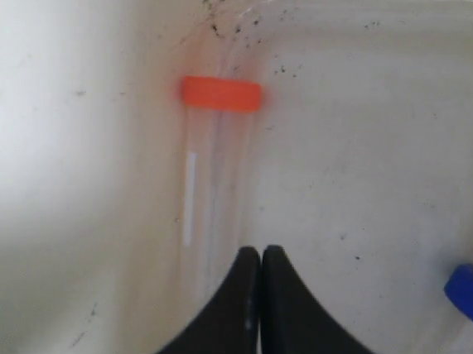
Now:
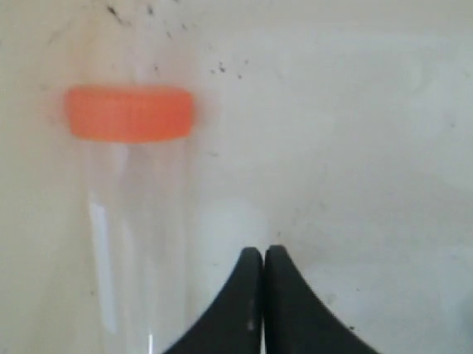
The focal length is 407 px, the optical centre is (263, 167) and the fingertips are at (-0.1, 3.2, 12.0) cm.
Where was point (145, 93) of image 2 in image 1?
[232, 82]
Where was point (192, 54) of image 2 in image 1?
[264, 59]
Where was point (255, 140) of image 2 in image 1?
[302, 118]
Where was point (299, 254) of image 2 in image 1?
[322, 201]
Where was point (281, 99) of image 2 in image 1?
[322, 92]
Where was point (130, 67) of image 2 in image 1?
[220, 66]
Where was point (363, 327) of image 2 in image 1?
[364, 257]
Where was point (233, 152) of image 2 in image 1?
[286, 126]
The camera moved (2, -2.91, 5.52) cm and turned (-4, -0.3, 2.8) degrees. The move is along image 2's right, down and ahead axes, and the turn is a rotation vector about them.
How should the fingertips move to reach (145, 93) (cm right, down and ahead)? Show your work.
In image 1: (232, 82)
Lens distortion: small
Corrected for the turn = (232, 82) rotated by (4, 0.3, -2.8) degrees = (229, 54)
Parallax in x = 229 − 145 = 84 px
Pixels from centre = 229 − 263 = -34 px
Depth = (focal length × move right − pixels from centre × move ahead) / parallax = (407 × 2 − (-34) × 5.52) / 84 = (814 − (-187.68)) / 84 = 1001.68 / 84 = 11.9 cm
Right of the camera = (x − centre x) × depth / focal length = (145 − 263) × 11.9 / 407 = -3.5 cm
Down from the camera = (y − centre y) × depth / focal length = (93 − 167) × 11.9 / 407 = -2.2 cm
Offset = (right, down, depth) − fingertips = (-3.5, -2.2, 11.9) − (-0.1, 3.2, 12.0) = (-3.4, -5.4, -0.1) cm
Between the fingers? no
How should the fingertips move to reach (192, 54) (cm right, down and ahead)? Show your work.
In image 1: (264, 59)
Lens distortion: small
Corrected for the turn = (264, 59) rotated by (4, 0.3, -2.8) degrees = (260, 28)
Parallax in x = 260 − 192 = 68 px
Pixels from centre = 260 − 263 = -3 px
Depth = (focal length × move right − pixels from centre × move ahead) / parallax = (407 × 2 − (-3) × 5.52) / 68 = (814 − (-16.56)) / 68 = 830.56 / 68 = 12.2 cm
Right of the camera = (x − centre x) × depth / focal length = (192 − 263) × 12.2 / 407 = -2.1 cm
Down from the camera = (y − centre y) × depth / focal length = (54 − 167) × 12.2 / 407 = -3.4 cm
Offset = (right, down, depth) − fingertips = (-2.1, -3.4, 12.2) − (-0.1, 3.2, 12.0) = (-2.0, -6.6, 0.2) cm
Between the fingers? no
